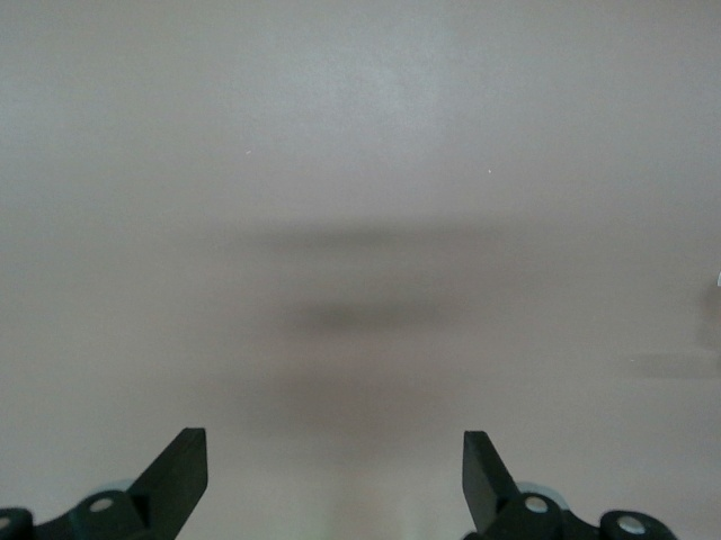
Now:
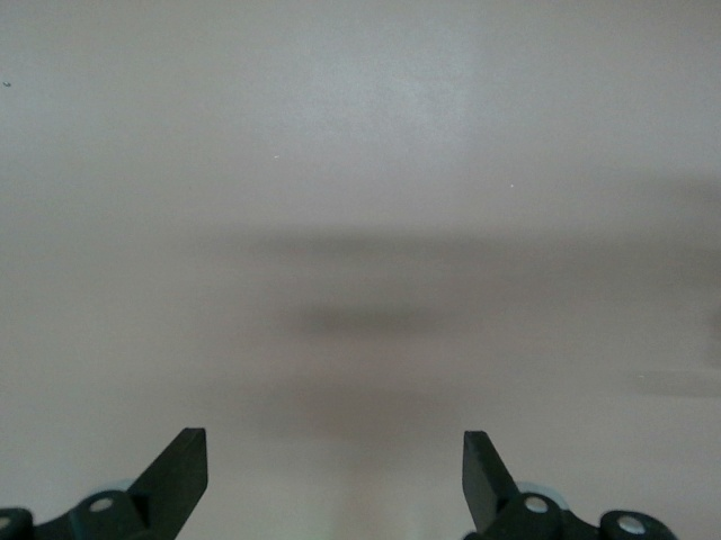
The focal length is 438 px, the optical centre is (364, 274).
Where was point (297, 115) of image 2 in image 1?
[267, 108]
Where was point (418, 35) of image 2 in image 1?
[385, 20]
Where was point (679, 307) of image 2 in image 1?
[668, 288]
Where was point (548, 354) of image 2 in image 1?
[535, 342]
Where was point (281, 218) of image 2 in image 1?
[256, 215]
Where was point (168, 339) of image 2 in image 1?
[150, 342]
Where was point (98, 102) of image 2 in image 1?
[64, 105]
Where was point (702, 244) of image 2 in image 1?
[688, 223]
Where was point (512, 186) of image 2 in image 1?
[490, 171]
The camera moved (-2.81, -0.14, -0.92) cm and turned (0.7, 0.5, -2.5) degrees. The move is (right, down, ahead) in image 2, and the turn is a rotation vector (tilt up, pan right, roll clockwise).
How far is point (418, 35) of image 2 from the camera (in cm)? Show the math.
In image 1: (385, 20)
Lens distortion: small
Without the rotation = (385, 20) rotated by (-0.7, -0.5, 2.5) degrees = (392, 28)
Parallax in x = 392 − 418 = -26 px
Pixels from centre = 392 − 364 = 28 px
Depth = (focal length × move right − pixels from centre × move ahead) ÷ parallax = (438 × (-2.81) − 28 × (-0.92)) ÷ (-26) = (-1230.78 − (-25.76)) ÷ (-26) = -1205.02 ÷ (-26) = 46.3 cm
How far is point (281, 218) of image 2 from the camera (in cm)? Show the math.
In image 1: (256, 215)
Lens distortion: small
Without the rotation = (256, 215) rotated by (-0.7, -0.5, 2.5) degrees = (255, 216)
Parallax in x = 255 − 281 = -26 px
Pixels from centre = 255 − 364 = -109 px
Depth = (focal length × move right − pixels from centre × move ahead) ÷ parallax = (438 × (-2.81) − (-109) × (-0.92)) ÷ (-26) = (-1230.78 − 100.28) ÷ (-26) = -1331.06 ÷ (-26) = 51.2 cm
